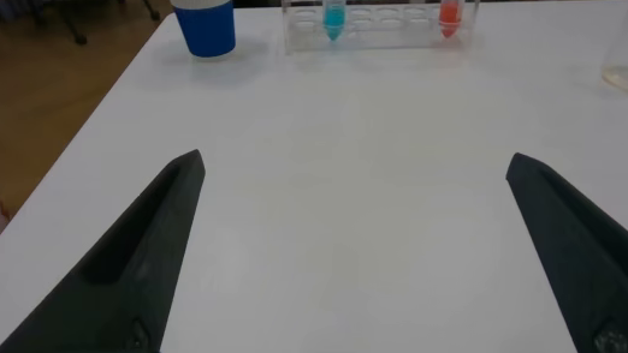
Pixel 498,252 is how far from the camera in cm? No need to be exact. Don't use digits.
twenty-seven centimetres

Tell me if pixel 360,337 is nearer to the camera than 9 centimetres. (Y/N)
N

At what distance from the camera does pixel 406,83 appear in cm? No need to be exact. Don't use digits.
forty-four centimetres

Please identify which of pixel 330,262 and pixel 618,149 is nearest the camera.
pixel 330,262

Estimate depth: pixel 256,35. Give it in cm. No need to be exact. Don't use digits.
fifty-four centimetres

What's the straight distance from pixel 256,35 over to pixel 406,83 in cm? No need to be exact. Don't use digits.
twenty-three centimetres

